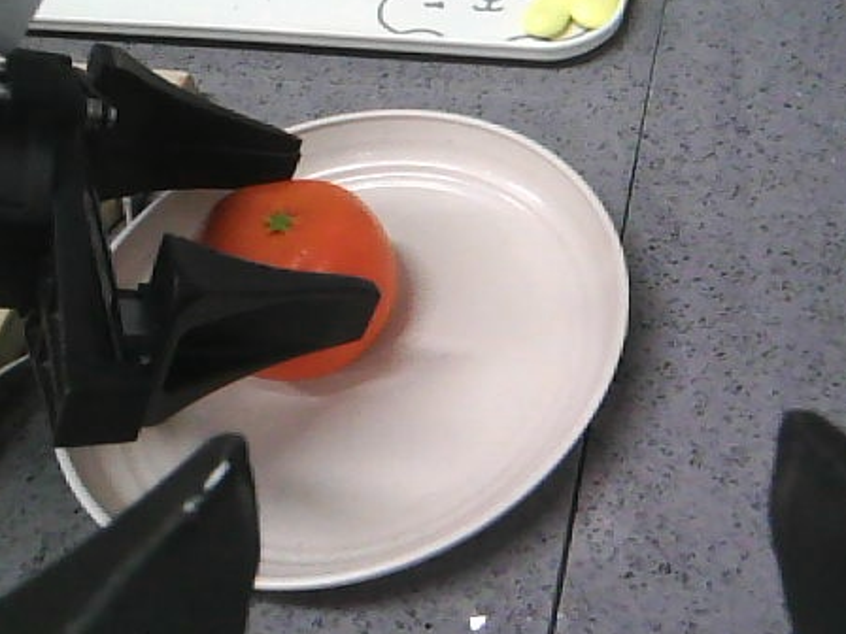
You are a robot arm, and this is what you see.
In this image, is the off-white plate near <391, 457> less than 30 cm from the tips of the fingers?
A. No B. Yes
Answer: B.
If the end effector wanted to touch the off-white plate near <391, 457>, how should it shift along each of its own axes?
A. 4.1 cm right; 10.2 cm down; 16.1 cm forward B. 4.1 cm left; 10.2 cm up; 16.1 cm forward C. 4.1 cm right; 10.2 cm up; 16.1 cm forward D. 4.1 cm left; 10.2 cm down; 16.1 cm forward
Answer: D.
